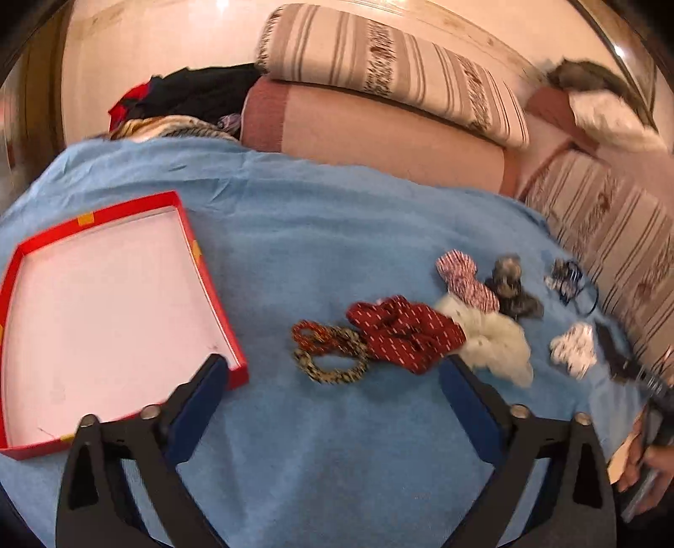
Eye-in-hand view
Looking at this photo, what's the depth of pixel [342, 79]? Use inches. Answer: approx. 16.5in
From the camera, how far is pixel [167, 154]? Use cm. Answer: approx. 38.2cm
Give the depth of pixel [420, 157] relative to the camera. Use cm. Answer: approx. 55.9cm
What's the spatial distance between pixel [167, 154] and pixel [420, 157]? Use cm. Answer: approx. 56.9cm
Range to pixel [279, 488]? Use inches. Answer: approx. 4.7in
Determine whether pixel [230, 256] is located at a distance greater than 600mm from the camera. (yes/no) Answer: no
